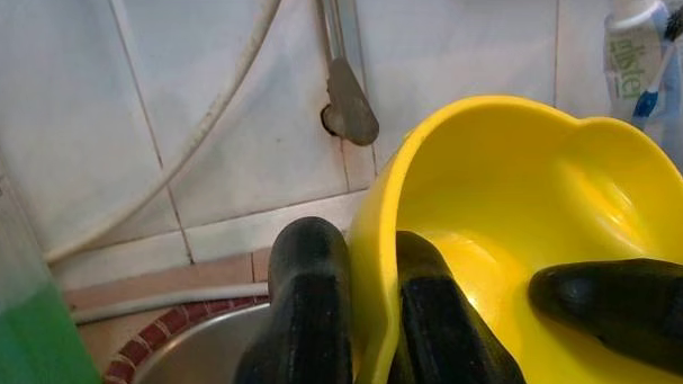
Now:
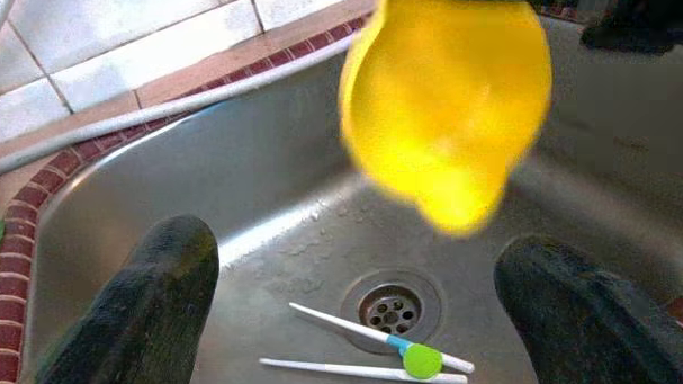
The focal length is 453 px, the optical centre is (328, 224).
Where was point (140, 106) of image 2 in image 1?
[253, 275]
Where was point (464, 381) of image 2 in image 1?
out of view
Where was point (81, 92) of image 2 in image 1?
[205, 247]
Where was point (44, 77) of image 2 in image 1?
[179, 230]
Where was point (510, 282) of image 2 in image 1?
on the gripper
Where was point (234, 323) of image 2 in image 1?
out of view
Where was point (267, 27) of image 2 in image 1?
hidden
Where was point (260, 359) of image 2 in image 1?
out of view
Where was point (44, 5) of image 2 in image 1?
[199, 175]
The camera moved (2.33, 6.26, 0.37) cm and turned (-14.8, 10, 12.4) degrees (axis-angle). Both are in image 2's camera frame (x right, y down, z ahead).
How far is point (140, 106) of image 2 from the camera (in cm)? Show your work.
Same point in image 1: (253, 275)
Lens distortion: small
Without the rotation = (253, 275) rotated by (14.8, -10, -12.4) degrees = (169, 182)
Disparity in y = 182 - 106 = 76 px
Pixels from centre = 182 - 224 = -42 px
Depth = (focal length × move down - pixels from centre × move ahead) / disparity = (453 × 6.26 - (-42) × 0.37) / 76 = (2835.78 - (-15.54)) / 76 = 2851.32 / 76 = 37.5 cm
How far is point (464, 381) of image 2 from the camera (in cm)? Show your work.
Same point in image 1: out of view, so can't triangulate
Estimated depth ≈ 30.1 cm
